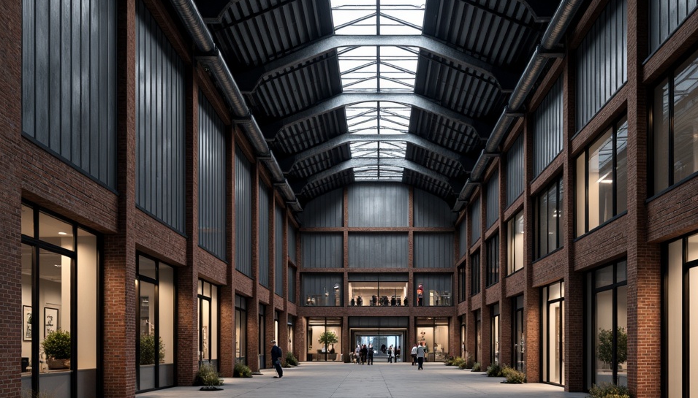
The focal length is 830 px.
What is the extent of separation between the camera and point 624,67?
20842mm

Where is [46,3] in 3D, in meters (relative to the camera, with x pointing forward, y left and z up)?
(16.58, 5.98, 3.87)

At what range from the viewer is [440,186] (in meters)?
60.3

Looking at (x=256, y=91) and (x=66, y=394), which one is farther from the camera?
(x=256, y=91)

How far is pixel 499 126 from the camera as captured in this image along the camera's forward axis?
34.5 meters

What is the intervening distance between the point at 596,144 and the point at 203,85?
46.0ft

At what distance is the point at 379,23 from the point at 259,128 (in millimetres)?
7906

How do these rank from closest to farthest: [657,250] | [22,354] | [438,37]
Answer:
[22,354]
[657,250]
[438,37]

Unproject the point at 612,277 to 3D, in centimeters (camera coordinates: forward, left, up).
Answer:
(2267, -728, -216)

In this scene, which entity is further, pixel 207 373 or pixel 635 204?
pixel 207 373

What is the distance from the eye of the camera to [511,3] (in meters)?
27.3

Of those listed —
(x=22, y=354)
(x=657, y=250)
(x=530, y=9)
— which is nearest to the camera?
(x=22, y=354)

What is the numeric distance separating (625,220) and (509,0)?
9.89 m

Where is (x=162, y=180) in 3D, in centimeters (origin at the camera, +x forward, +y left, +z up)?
(2524, 564, 55)

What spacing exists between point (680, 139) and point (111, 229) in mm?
13482

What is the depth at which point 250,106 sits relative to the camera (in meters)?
37.6

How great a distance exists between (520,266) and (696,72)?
62.9 feet

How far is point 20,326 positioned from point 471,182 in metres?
34.2

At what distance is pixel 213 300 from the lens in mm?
34197

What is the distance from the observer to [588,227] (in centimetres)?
2448

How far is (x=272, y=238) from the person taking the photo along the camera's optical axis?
4844 centimetres

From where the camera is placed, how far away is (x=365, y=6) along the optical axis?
3123cm

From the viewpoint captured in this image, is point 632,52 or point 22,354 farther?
point 632,52
